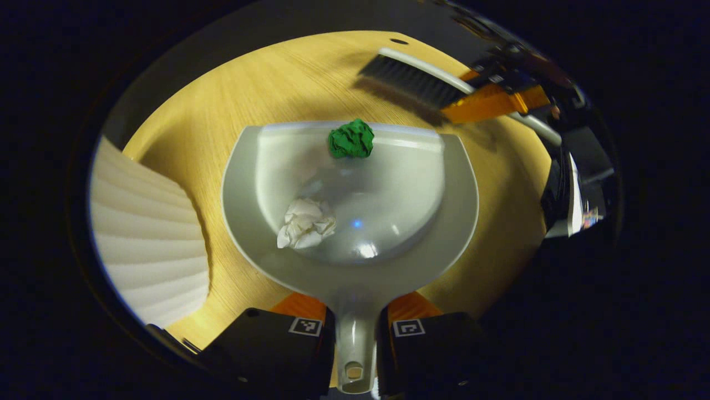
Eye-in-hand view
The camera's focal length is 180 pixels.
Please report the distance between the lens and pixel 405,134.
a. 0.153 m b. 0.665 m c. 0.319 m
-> a
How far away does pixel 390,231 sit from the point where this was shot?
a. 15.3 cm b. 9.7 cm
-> a
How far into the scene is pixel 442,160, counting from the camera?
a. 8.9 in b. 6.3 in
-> b
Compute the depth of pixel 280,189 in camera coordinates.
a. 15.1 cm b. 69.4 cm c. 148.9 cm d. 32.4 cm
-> a
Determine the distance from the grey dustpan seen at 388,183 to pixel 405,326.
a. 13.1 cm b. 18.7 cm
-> a
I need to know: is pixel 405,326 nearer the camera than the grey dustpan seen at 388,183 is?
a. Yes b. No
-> a
